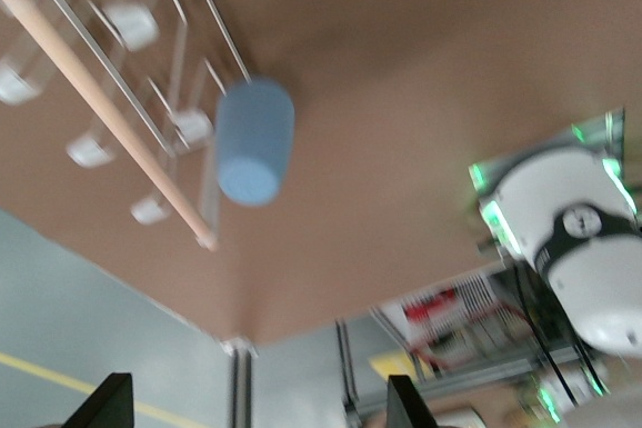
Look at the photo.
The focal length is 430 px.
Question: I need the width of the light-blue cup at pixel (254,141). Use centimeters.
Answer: 7.0 cm

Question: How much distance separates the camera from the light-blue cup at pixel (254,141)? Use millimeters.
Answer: 365 mm

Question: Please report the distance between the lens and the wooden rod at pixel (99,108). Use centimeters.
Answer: 20.3 cm

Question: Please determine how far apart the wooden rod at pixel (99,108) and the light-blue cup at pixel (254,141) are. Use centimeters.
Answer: 17.4 cm

